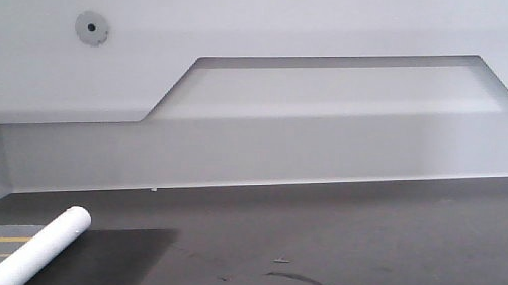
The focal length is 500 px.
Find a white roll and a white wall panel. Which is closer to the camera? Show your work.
White roll: pixel (41, 253), depth ≈ 59.3 cm
White wall panel: pixel (319, 91), depth ≈ 94.3 cm
Depths: 59.3 < 94.3
Answer: white roll
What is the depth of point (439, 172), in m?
1.03
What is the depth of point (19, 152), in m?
0.93
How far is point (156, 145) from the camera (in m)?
0.95
